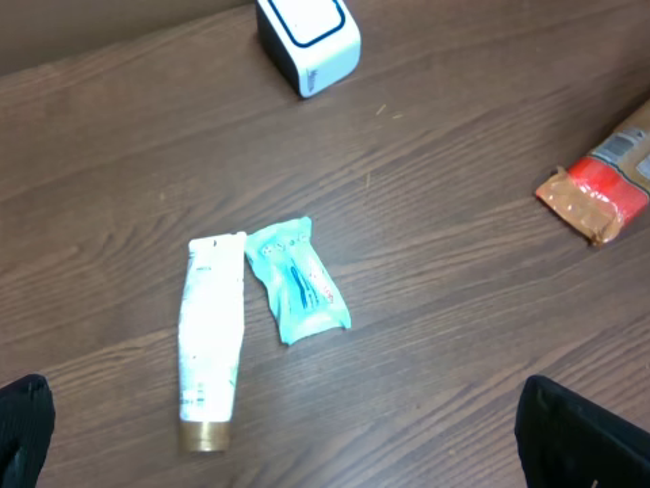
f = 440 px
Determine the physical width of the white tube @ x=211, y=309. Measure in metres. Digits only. 0.061
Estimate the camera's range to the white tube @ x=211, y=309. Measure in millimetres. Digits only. 447
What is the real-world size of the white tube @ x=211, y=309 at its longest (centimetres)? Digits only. 21.3
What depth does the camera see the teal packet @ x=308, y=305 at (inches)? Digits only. 17.9
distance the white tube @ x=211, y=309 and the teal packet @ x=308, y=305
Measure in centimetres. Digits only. 9.8
